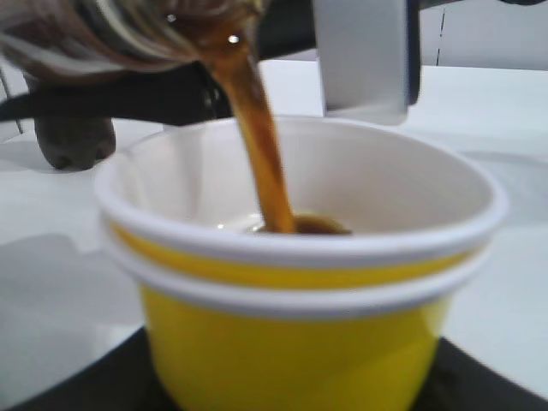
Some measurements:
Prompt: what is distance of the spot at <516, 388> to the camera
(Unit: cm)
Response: 6.8

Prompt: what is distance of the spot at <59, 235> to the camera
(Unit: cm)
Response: 27.0

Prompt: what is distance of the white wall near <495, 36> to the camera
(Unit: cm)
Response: 57.9

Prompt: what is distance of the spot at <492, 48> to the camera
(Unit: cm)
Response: 58.8

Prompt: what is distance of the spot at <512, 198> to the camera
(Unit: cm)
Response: 28.4

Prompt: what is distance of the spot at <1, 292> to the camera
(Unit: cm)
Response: 22.9

